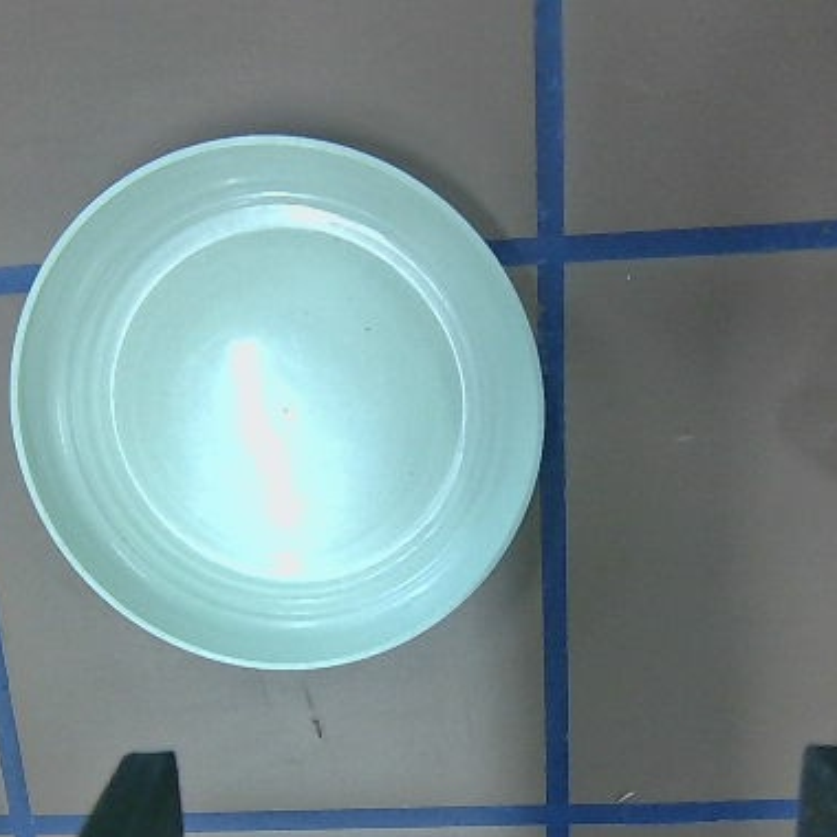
Q: Would the plate @ (276, 388) remain out ahead of the end effector after it moves 0.41 meters forward? Yes or no?
A: no
Q: How far do I shift left or right to line up with the plate @ (276, 388)?
A: Probably 0.069 meters left.
Q: Up or down in my own frame, to aim at the plate @ (276, 388)?
A: That's a move up.
